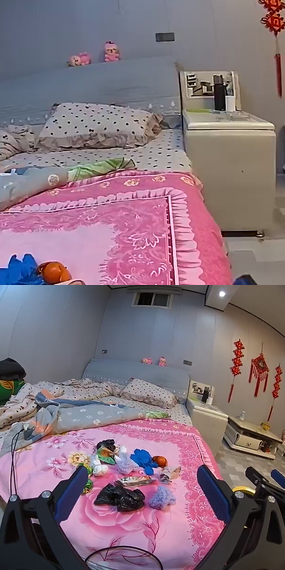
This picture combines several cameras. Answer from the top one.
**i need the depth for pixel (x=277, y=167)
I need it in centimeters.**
Approximately 246.8 centimeters.

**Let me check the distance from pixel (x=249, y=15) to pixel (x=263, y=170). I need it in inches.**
Approximately 64.0 inches.

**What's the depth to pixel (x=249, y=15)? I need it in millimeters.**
Approximately 2270 millimeters.

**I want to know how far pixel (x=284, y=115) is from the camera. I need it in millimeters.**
Approximately 2390 millimeters.

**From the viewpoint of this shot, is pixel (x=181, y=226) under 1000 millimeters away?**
Yes.

